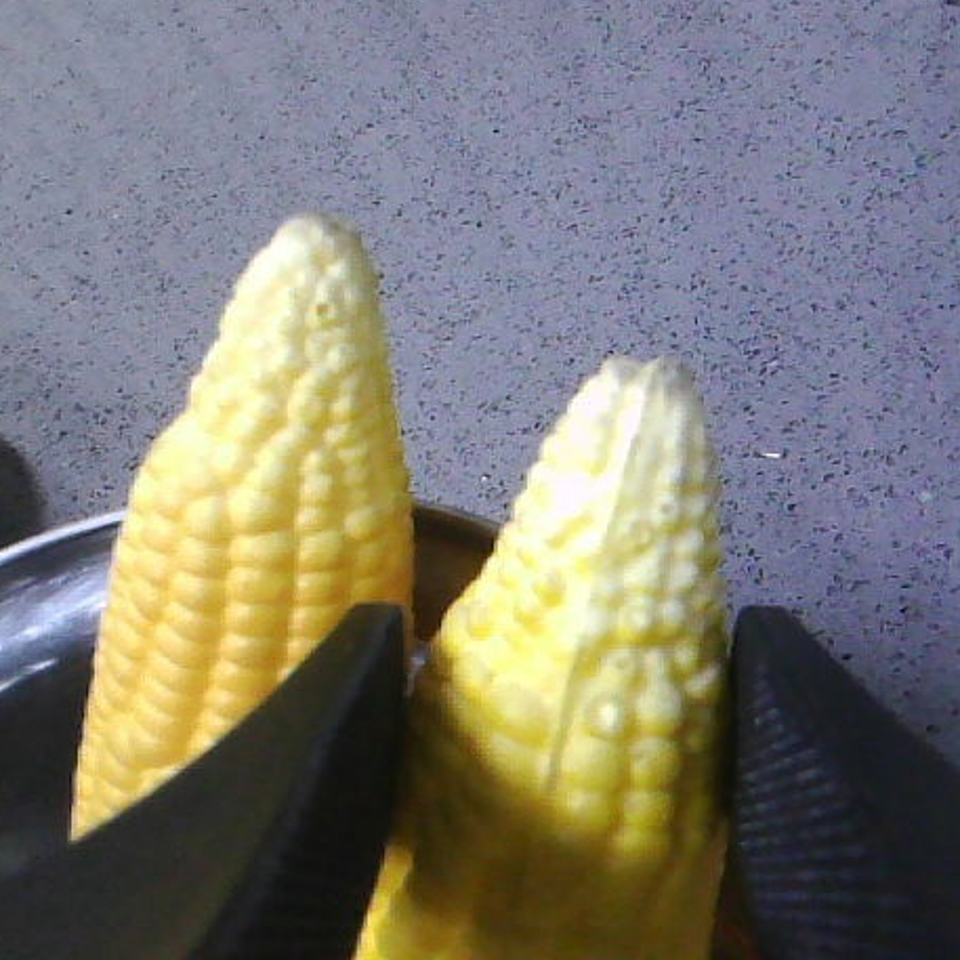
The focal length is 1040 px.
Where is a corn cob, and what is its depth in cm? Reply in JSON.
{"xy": [267, 513], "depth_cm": 13.4}
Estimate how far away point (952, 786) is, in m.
0.081
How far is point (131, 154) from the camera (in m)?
0.494
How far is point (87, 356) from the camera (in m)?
0.423
